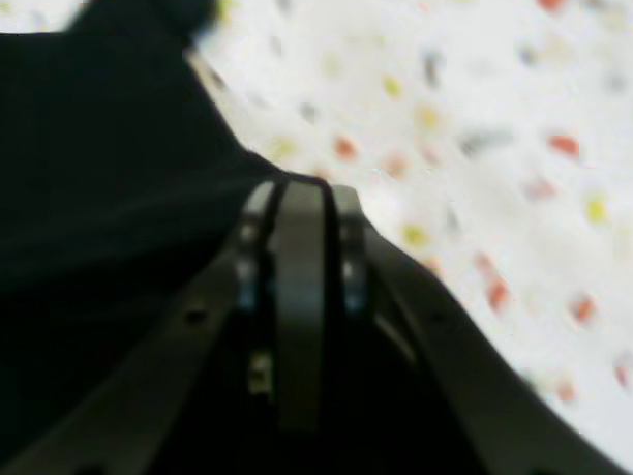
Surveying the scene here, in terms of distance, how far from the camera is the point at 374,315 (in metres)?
0.090

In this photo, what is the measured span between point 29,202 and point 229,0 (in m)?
0.109

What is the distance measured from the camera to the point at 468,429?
6.3 cm

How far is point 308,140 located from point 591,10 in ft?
0.363

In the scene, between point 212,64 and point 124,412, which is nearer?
point 124,412

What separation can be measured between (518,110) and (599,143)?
0.029 m

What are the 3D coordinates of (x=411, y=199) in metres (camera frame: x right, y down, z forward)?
(0.033, -0.013, 0.201)

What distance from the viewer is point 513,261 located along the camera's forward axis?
19.1cm

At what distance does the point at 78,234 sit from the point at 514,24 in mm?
171

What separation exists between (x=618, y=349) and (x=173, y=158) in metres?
0.161

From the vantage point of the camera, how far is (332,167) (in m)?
0.208

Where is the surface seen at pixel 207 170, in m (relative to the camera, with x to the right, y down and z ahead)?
(-0.038, -0.023, 0.200)

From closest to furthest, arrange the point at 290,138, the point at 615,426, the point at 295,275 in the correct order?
the point at 295,275, the point at 615,426, the point at 290,138

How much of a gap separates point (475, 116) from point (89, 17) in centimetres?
14.8

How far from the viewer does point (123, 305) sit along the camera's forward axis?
0.192 m

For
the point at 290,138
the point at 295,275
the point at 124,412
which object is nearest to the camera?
the point at 124,412

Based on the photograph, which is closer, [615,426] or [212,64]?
[615,426]

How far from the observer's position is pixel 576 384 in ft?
0.587

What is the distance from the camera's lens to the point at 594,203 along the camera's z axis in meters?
0.191

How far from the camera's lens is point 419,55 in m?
0.213

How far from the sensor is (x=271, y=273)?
10.0 centimetres

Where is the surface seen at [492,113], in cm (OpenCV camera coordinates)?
(6.2, -4.3, 20.4)
